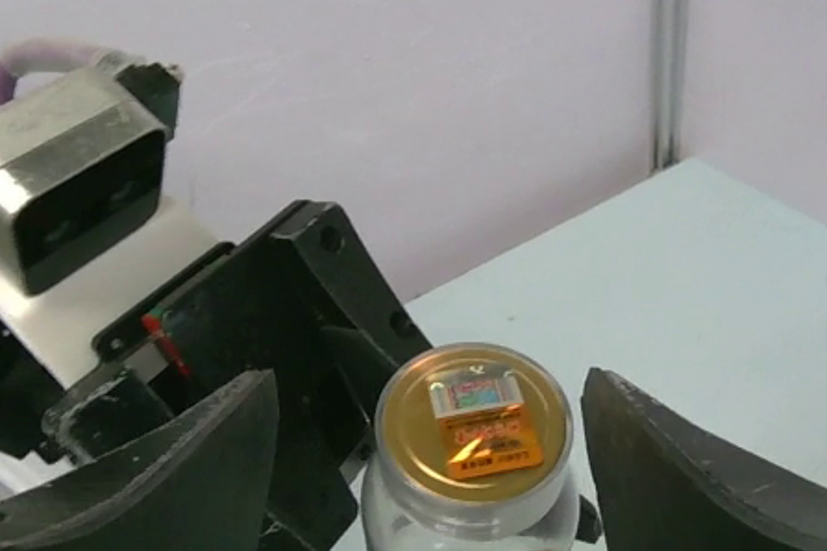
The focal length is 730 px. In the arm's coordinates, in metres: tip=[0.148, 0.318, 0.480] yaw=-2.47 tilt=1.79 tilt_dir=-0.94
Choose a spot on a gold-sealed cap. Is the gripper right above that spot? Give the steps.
Gold-sealed cap: at (472, 420)
Spot straight below the gripper: (429, 393)
Error right in the image ≈ 0.008 m
Error up in the image ≈ -0.005 m
Image right, in the arm's axes = (cos(yaw), sin(yaw)) = (cos(-2.47), sin(-2.47)) = (-0.783, -0.622)
Image up, in the arm's axes = (-sin(yaw), cos(yaw)) = (0.622, -0.783)
Move = error right * image right + error up * image up = 0.008 * (-0.783, -0.622) + (-0.005) * (0.622, -0.783) = (-0.009, -0.001) m
Goal = tip + move = (0.148, 0.318) + (-0.009, -0.001) = (0.139, 0.317) m
Distance to move = sqrt((-0.009)^2 + (-0.001)^2) = 0.009 m
Lined up (within 0.02 m)? 0.009 < 0.02, so yes
